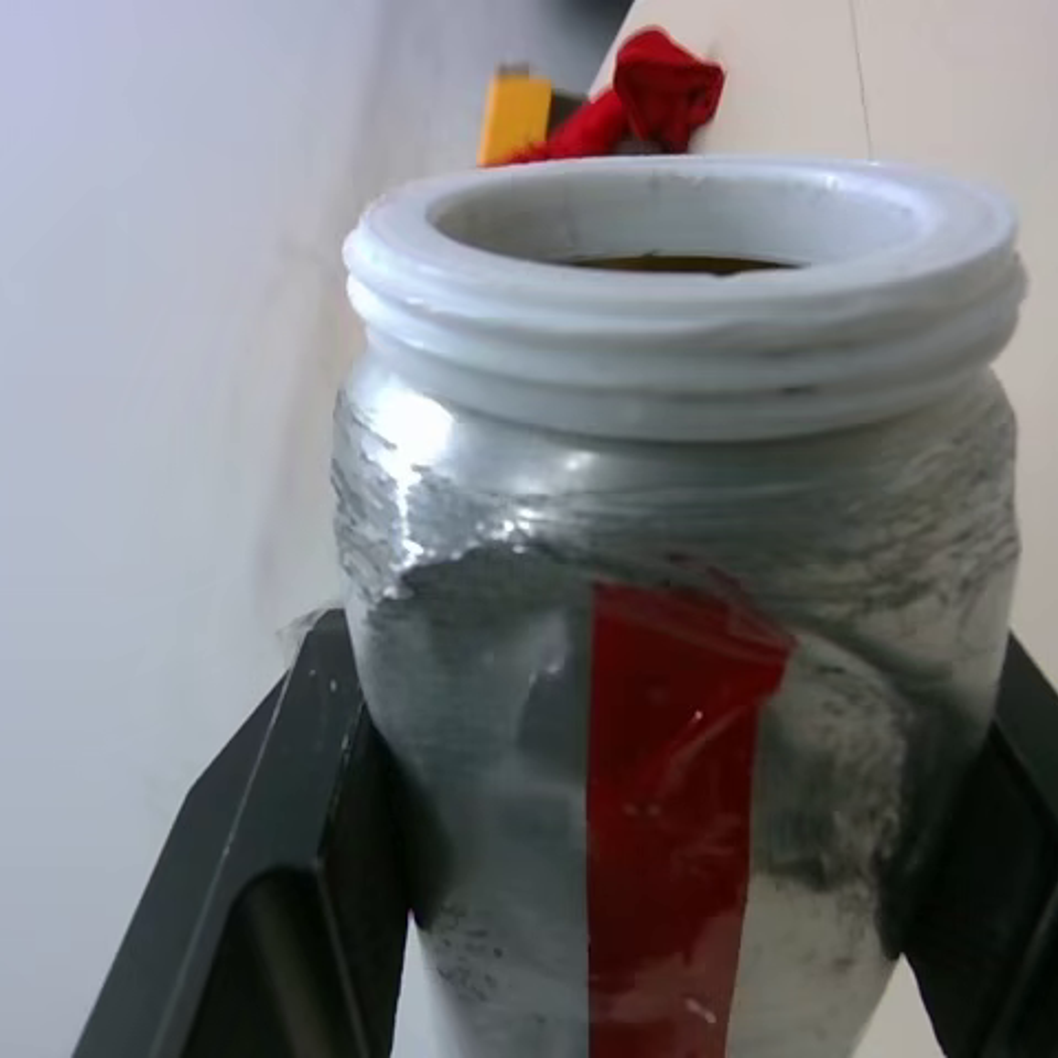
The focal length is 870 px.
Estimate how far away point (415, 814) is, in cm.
6.6
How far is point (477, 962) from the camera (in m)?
0.071
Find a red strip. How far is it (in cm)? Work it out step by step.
Location: (673, 946)
Opposite edges: (590, 821), (749, 827)
Size in the image = √((749 - 590)² + (827 - 821)²) = 159 px
Real size ≈ 1.1 cm
Distance = focal length · real size / size in the image = 870 · 1.1 / 159 = 6.0 cm
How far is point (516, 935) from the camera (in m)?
0.066
